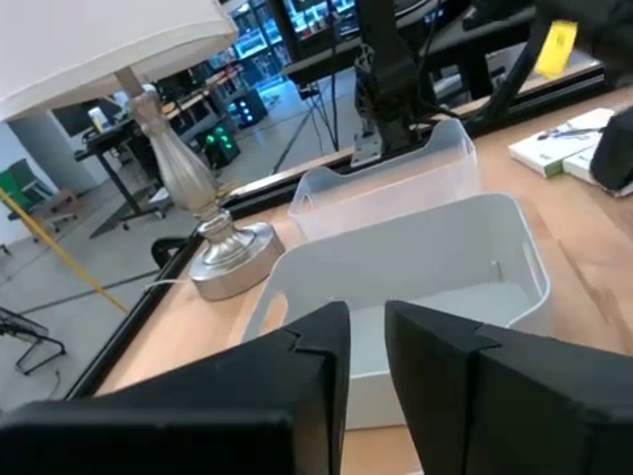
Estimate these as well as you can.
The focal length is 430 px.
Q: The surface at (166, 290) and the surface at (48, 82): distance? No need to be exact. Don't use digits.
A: Thirty-three centimetres
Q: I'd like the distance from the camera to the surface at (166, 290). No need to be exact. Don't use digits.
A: Sixty-two centimetres
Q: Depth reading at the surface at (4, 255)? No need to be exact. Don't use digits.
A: Five hundred thirty-seven centimetres
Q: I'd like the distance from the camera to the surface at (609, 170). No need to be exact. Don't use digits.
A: Twenty-three centimetres
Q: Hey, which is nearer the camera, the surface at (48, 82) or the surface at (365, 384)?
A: The surface at (365, 384)
